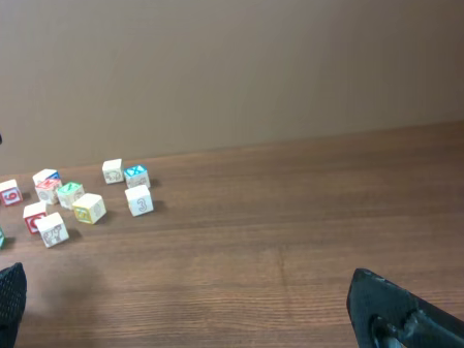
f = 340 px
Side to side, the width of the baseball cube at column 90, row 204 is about 0.04 meters.
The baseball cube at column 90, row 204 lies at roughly 0.46 meters from the camera.
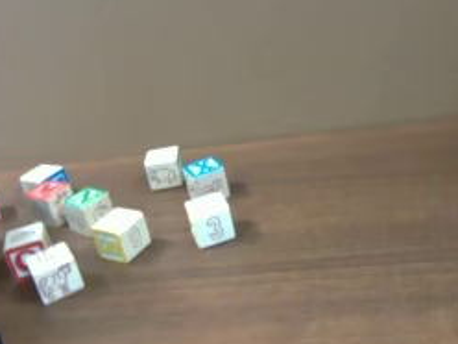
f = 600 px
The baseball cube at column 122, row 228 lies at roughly 0.46 meters from the camera.
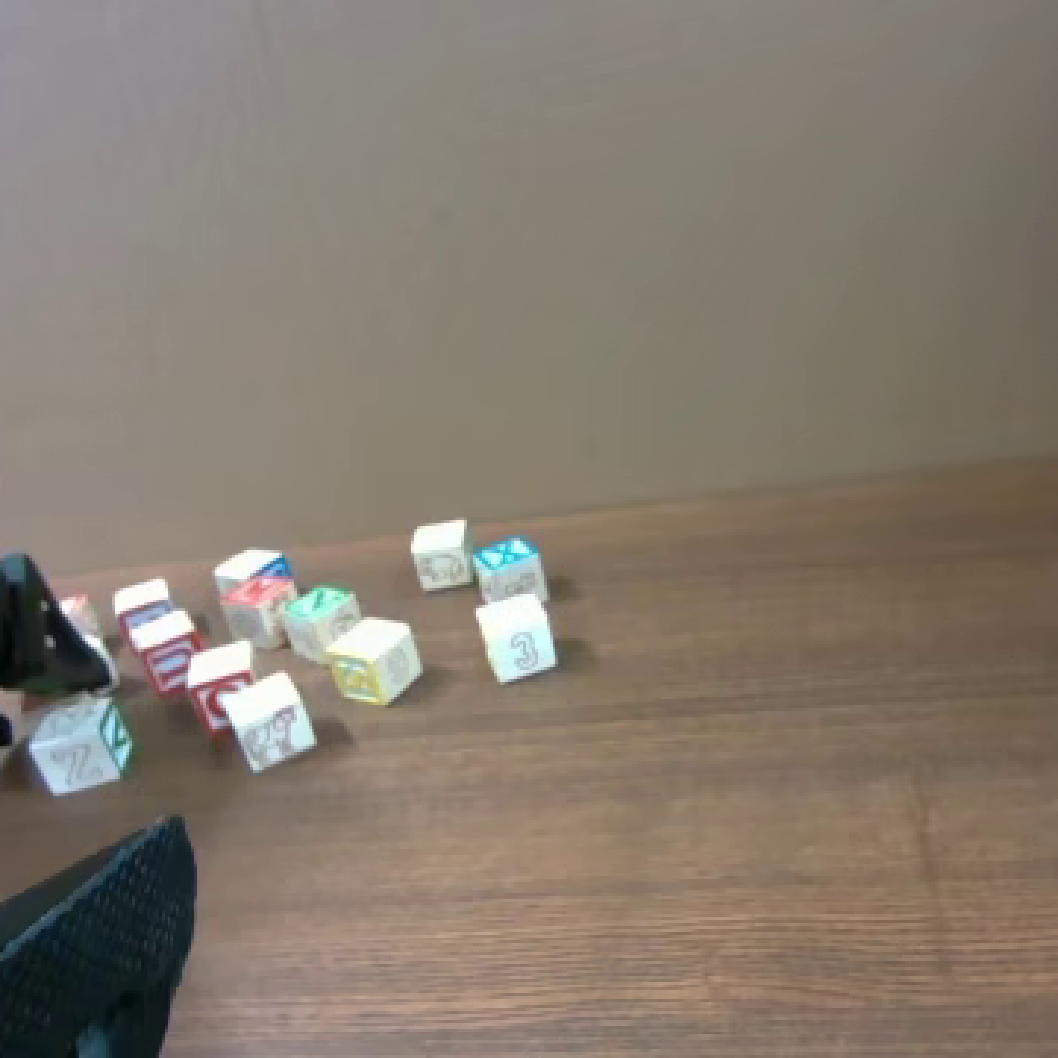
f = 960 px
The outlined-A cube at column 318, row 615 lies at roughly 0.50 meters from the camera.
